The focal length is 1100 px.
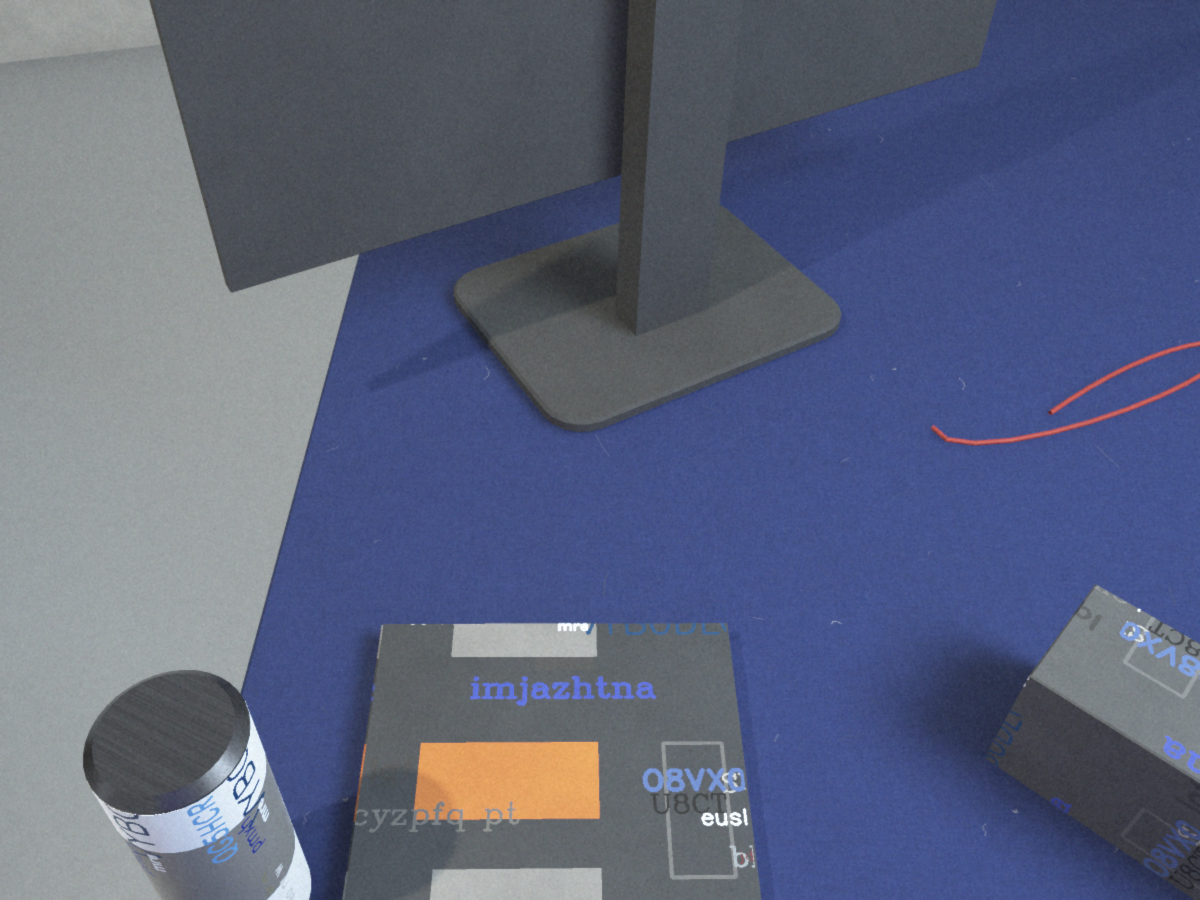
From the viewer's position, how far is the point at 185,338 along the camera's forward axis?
2.10 metres

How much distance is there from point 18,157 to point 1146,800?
2.72 meters

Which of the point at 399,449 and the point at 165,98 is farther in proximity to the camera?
the point at 165,98

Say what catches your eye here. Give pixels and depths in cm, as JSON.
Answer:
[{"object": "monitor", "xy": [534, 120], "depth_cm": 59.0}]

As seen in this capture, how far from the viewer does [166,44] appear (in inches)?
18.37

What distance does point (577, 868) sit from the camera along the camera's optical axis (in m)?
0.46

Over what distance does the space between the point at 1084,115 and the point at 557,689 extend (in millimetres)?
722

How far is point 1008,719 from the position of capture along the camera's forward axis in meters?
0.48

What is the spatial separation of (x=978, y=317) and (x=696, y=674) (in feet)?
1.18

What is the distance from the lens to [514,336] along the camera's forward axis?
0.70 m

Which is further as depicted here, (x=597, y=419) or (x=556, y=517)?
(x=597, y=419)

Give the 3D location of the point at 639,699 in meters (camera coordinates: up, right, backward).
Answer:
(-0.116, 0.018, -0.514)

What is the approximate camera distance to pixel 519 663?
1.726 feet

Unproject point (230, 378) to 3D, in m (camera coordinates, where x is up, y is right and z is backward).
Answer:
(0.131, -0.677, -2.023)

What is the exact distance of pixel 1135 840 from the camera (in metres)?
0.47

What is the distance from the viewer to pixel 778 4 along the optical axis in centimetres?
62.7

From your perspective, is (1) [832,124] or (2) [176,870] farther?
(1) [832,124]

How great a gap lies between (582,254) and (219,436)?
4.359 feet
